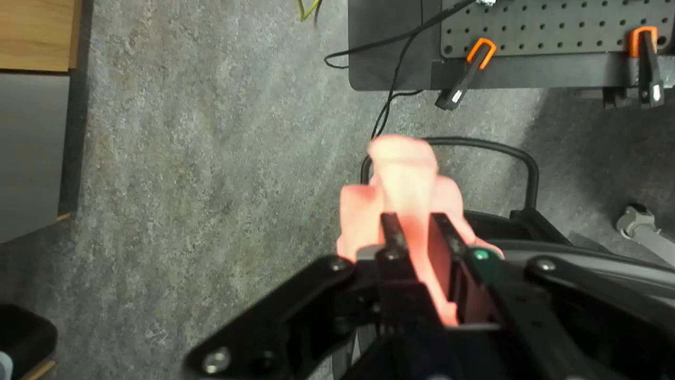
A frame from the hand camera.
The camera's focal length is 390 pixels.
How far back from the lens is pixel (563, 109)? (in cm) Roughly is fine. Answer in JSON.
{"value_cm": 126}
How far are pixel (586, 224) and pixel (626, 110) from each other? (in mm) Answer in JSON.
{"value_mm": 389}
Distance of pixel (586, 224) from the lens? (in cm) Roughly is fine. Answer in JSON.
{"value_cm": 133}
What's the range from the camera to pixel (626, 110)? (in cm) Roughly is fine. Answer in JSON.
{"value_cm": 122}
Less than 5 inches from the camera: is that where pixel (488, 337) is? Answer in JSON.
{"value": true}
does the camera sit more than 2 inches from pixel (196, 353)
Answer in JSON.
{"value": true}
